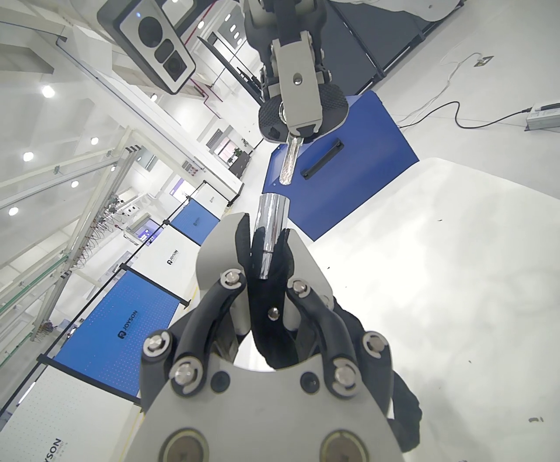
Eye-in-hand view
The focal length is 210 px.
Which one is closer up, the point at (438, 24) or the chrome lock at (269, 218)?
The chrome lock at (269, 218)
which is nearer, the point at (124, 166) or the point at (51, 71)
The point at (51, 71)
How far does the camera sit from the point at (131, 398) (metres)?
Approx. 2.18 m
Estimate the camera's range to the point at (132, 179). I need it in metres.
Approx. 6.06 m
How much extra depth does the point at (172, 285) have over the point at (261, 347) (metres)?
Approx. 3.55 m
